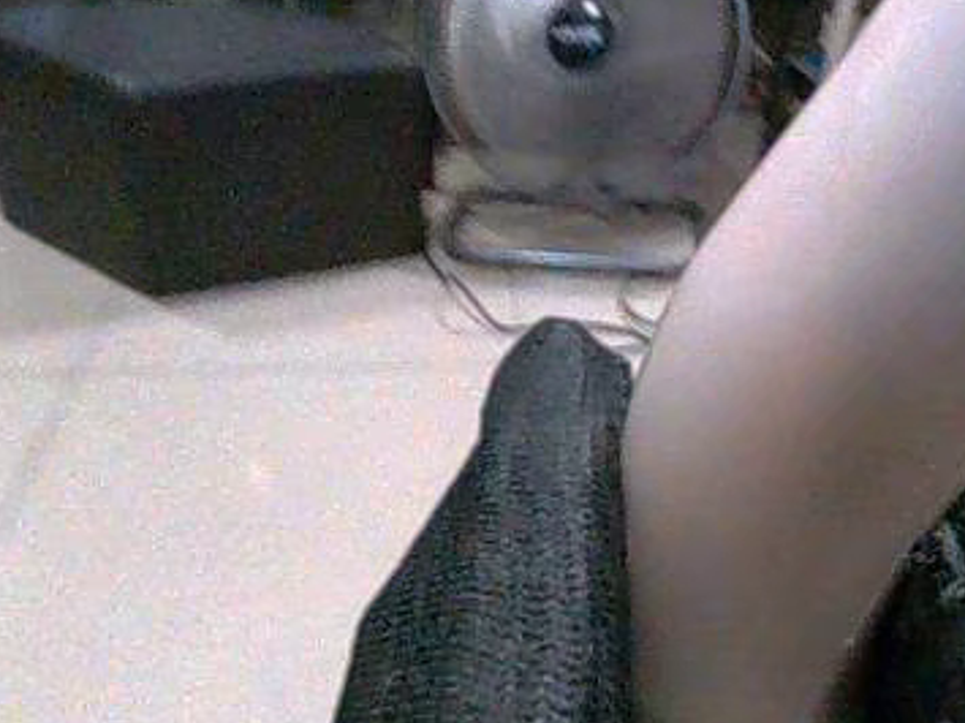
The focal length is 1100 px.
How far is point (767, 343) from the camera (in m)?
0.07
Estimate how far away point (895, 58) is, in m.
0.06
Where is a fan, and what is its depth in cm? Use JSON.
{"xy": [585, 28], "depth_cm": 135.8}
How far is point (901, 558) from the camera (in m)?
0.07
